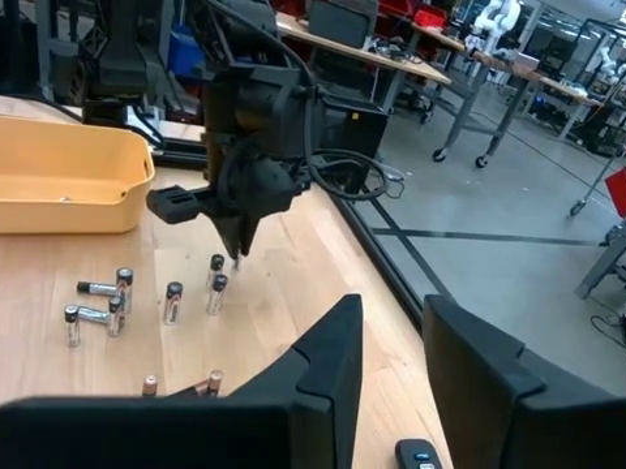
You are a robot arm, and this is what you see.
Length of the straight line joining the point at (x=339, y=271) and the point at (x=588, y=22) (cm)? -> 564.4 cm
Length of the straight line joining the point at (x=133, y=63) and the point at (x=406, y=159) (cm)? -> 322.0 cm
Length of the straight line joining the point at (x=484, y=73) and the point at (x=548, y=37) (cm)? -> 219.0 cm
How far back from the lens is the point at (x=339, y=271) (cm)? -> 58.2 cm
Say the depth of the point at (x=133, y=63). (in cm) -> 58.1 cm
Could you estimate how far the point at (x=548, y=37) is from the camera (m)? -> 4.650 m
